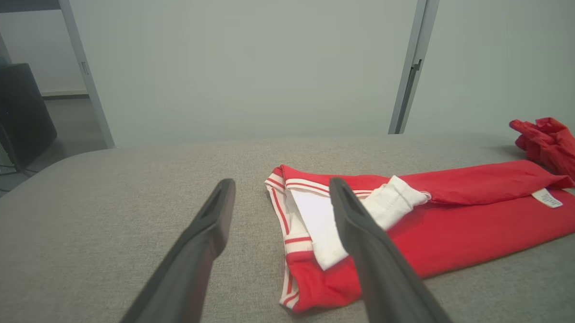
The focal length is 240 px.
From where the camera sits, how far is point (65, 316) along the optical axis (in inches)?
6.93

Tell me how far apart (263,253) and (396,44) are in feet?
2.52

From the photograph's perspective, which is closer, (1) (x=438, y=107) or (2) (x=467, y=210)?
(2) (x=467, y=210)

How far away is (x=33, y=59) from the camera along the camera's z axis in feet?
7.07

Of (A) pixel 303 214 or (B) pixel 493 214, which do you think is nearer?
(A) pixel 303 214

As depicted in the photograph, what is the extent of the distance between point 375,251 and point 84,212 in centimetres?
35.3

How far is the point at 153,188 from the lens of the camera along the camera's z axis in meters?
0.33

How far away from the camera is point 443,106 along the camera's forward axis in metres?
0.85

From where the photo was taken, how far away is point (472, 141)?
50.2cm

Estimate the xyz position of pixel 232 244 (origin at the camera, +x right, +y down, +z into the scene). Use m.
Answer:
(-0.057, 0.087, 0.241)

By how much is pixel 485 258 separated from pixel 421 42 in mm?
740

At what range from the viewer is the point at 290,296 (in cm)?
19.1

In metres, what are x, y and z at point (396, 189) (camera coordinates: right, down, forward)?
(0.109, 0.028, 0.235)

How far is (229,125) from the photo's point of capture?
768 mm

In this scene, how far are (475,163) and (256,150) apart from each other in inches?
15.22

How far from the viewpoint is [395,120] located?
0.85m

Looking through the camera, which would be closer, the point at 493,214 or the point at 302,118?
the point at 493,214

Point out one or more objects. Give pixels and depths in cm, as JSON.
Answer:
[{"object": "garment", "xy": [459, 224], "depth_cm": 25.6}]
